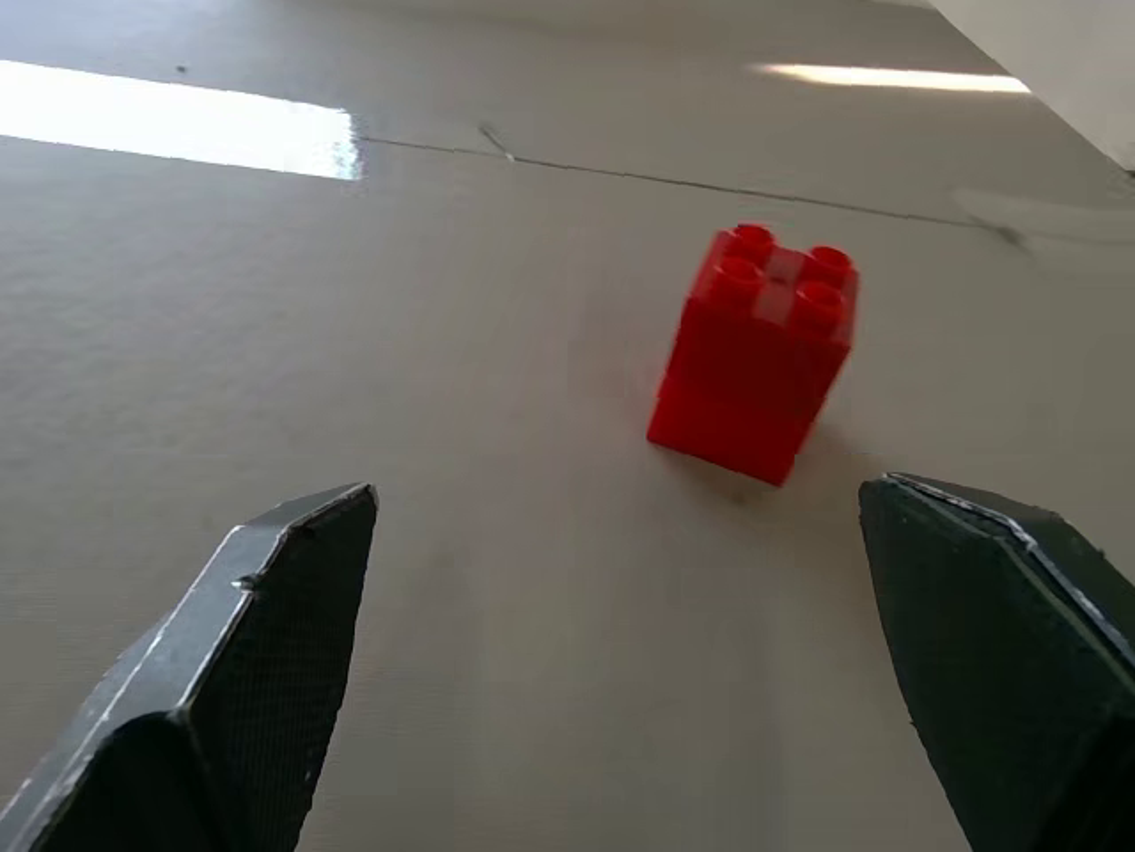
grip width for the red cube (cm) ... 3.3
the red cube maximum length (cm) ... 5.2
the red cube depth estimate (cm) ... 14.3
